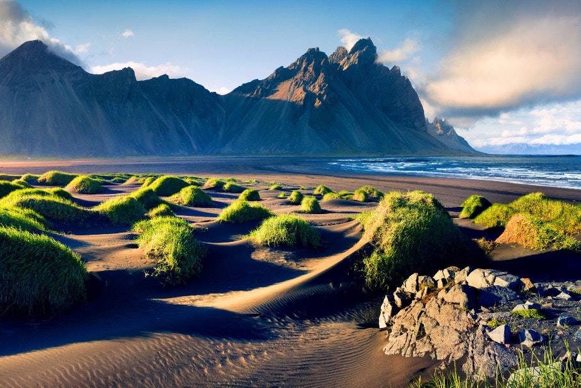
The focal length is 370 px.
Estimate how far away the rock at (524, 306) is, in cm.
508.2
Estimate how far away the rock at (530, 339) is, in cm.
423.4
